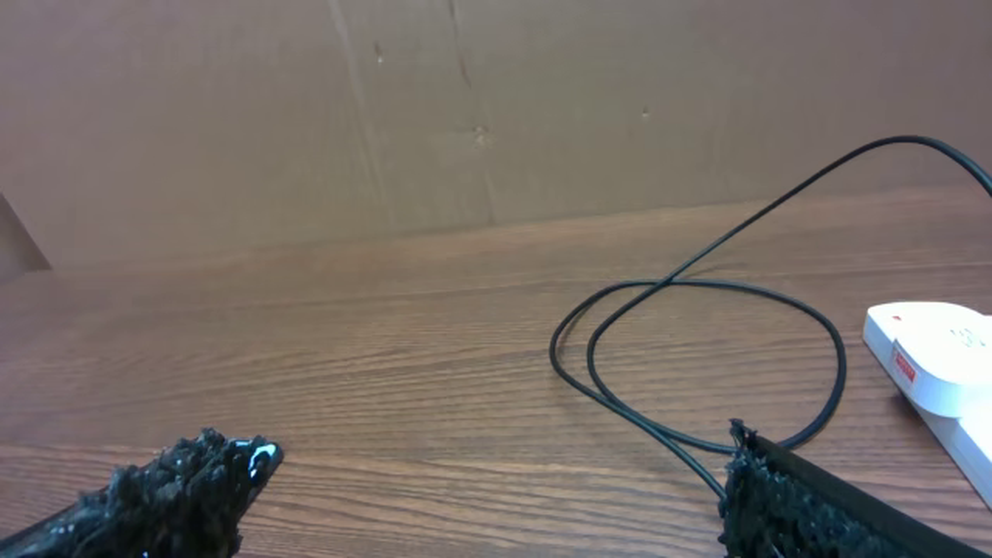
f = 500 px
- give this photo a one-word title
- tabletop
- Fingertips to the point seen at [930, 349], what's the distance? A rough figure will do.
- 285 mm
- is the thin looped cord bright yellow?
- no, it's black
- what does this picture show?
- a wood-grain surface with a looped dark cable, part of a white device at the right edge, and two rough black gripper tips at the bottom.
